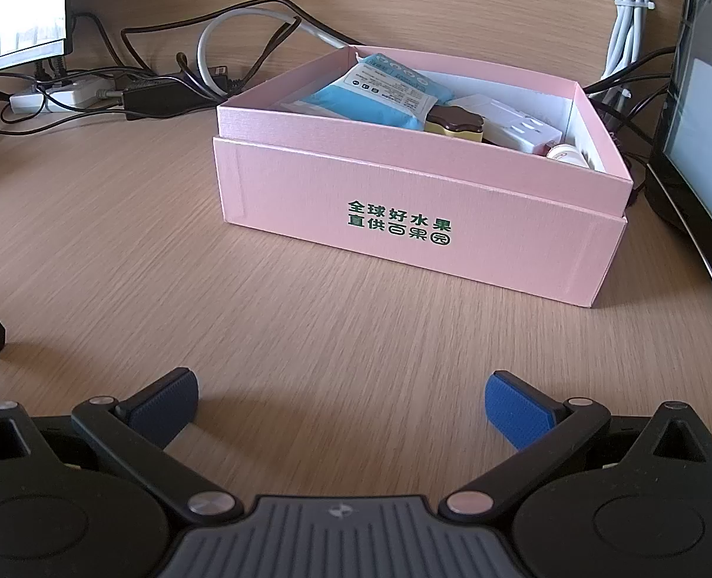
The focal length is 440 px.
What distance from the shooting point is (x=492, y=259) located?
19.3cm

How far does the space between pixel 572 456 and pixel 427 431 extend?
7.9 cm

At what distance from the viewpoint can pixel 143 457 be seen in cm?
6.6

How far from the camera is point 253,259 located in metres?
0.21

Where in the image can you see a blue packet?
[382, 93]

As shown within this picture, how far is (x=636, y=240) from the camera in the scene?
0.24 metres

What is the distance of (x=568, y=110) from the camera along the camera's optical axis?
29.7 centimetres

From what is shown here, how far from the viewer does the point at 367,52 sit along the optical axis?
1.077ft

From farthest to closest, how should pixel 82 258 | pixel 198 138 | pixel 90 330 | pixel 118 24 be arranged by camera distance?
1. pixel 118 24
2. pixel 198 138
3. pixel 82 258
4. pixel 90 330

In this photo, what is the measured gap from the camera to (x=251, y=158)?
0.20 m

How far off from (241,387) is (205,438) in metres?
0.03

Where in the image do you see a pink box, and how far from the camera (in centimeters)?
(410, 221), 19.6 centimeters

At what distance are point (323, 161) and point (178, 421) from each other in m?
0.13

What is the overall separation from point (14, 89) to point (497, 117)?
0.72 m

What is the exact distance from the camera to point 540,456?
0.07 m

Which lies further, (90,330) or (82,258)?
(82,258)

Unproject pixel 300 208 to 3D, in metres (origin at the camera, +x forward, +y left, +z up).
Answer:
(0.213, 0.027, 0.040)

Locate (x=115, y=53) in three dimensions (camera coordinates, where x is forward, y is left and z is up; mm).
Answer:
(441, 308, 302)

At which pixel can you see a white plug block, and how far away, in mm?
[517,125], 271 mm

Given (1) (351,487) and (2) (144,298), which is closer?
(1) (351,487)
